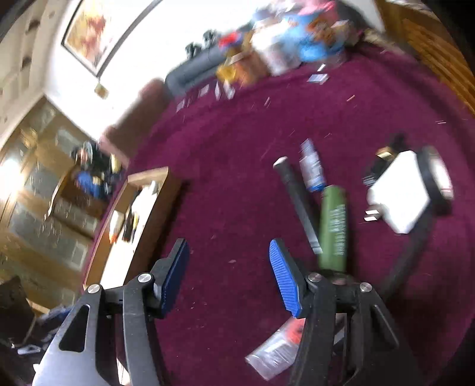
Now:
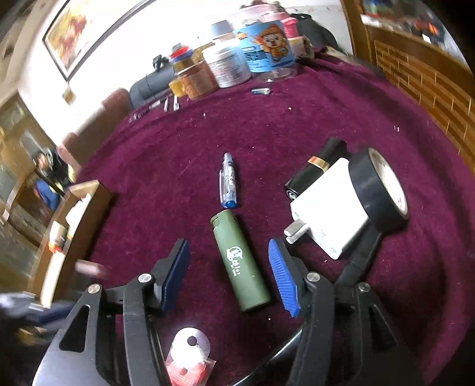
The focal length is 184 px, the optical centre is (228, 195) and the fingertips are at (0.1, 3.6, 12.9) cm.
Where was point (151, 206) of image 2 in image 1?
[232, 191]
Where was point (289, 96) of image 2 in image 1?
[348, 83]
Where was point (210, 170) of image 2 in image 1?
[291, 156]
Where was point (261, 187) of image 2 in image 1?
[343, 172]
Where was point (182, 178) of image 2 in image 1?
[263, 163]
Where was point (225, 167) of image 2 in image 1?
[308, 152]
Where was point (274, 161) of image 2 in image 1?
[350, 148]
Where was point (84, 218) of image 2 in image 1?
[156, 205]
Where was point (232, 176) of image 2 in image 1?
[319, 161]
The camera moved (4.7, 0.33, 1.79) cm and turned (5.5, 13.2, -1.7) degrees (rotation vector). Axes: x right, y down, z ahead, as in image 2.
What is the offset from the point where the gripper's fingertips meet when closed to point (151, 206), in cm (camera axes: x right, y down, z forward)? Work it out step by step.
In image 1: (232, 191)
Lens distortion: too large to triangulate
Depth ≈ 21.0 cm
Right of the camera ≈ -9.3 cm
Down from the camera ≈ 1.4 cm
From the fingertips = (right, down, depth) - fingertips = (-9.3, 1.4, 21.0) - (0.1, 3.6, 12.9) = (-9.4, -2.2, 8.1) cm
Between the fingers? no
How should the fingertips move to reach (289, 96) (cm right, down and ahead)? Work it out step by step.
In image 1: (348, 83)
Lens distortion: too large to triangulate
Depth ≈ 24.4 cm
Right of the camera ≈ 9.5 cm
Down from the camera ≈ -15.4 cm
From the fingertips = (right, down, depth) - fingertips = (9.5, -15.4, 24.4) - (0.1, 3.6, 12.9) = (9.4, -19.0, 11.5) cm
Between the fingers? no
